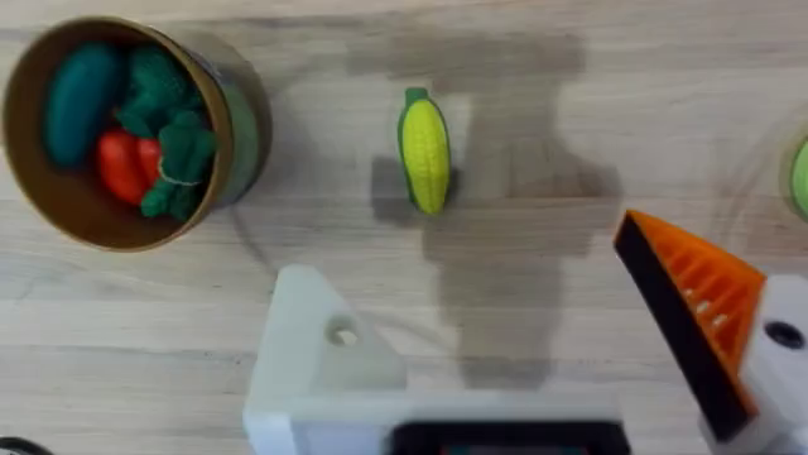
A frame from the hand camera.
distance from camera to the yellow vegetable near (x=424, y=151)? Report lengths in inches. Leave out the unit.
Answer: 13.0
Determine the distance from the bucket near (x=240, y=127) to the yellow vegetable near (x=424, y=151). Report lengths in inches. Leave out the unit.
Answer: 5.1
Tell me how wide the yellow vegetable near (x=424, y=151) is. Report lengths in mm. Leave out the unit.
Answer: 37
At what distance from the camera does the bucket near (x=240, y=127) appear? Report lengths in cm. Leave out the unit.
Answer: 31.6
